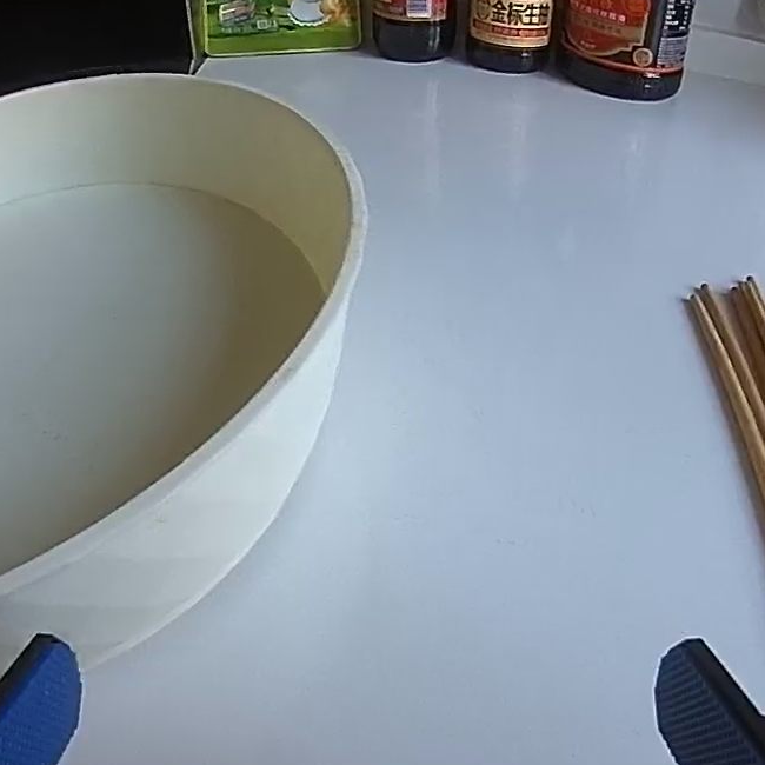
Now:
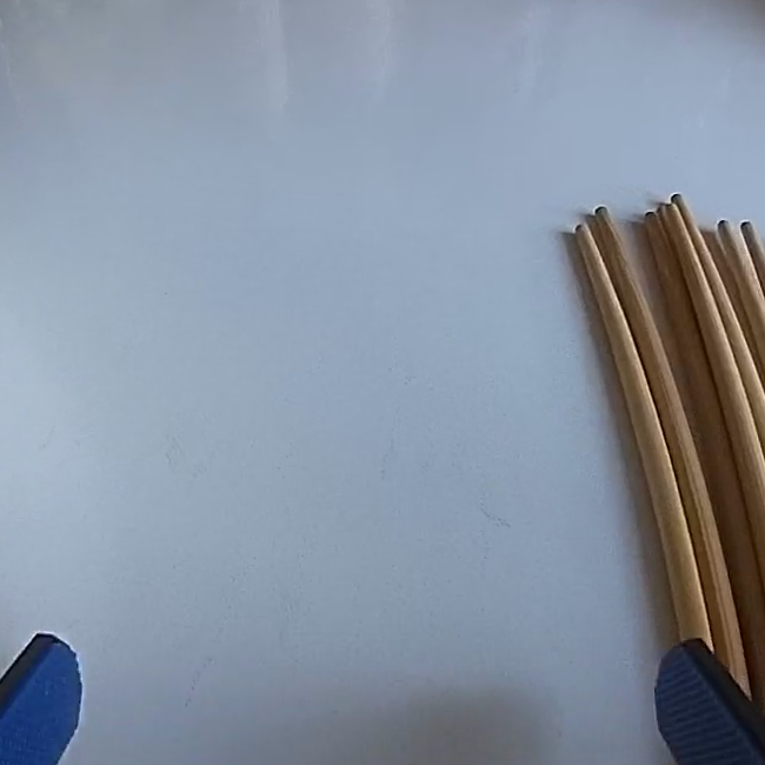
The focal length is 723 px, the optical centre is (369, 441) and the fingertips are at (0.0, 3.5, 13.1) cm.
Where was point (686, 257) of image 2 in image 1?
[760, 320]
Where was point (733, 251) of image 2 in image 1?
out of view
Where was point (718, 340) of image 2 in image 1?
out of view
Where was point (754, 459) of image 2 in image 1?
out of view
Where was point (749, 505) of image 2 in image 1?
out of view
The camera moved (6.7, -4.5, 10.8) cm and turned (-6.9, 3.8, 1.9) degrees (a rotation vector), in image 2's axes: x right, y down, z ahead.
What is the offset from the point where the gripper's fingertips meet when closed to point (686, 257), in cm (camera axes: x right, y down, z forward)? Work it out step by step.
Same point in image 1: (760, 320)
Lens distortion: too large to triangulate
Depth by eye ≈ 19.0 cm
Right of the camera ≈ 9.2 cm
Down from the camera ≈ -5.3 cm
Offset = (right, down, depth) - fingertips = (9.2, -5.3, 19.0) - (0.0, 3.5, 13.1) = (9.2, -8.8, 5.9) cm
Between the fingers? no
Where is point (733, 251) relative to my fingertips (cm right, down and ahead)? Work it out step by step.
Same point in image 1: out of view, so can't triangulate
Depth by eye ≈ 19.9 cm
Right of the camera ≈ 11.3 cm
Down from the camera ≈ -5.9 cm
Offset = (right, down, depth) - fingertips = (11.3, -5.9, 19.9) - (0.0, 3.5, 13.1) = (11.3, -9.4, 6.8) cm
Between the fingers? no
